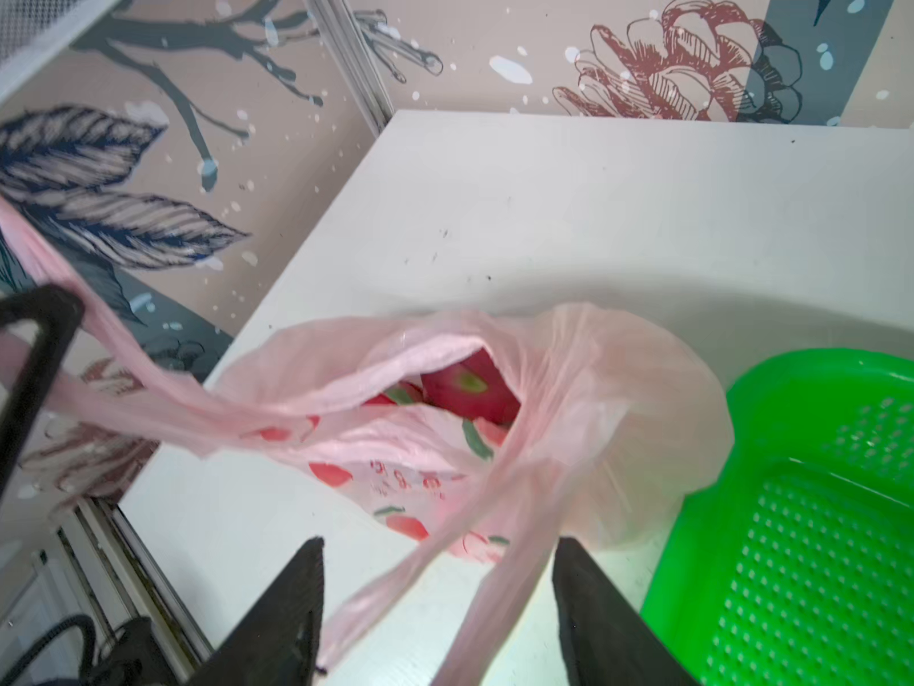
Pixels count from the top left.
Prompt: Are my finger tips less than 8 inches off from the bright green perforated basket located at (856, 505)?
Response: Nope.

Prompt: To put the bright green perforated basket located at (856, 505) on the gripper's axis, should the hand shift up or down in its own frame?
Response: Down.

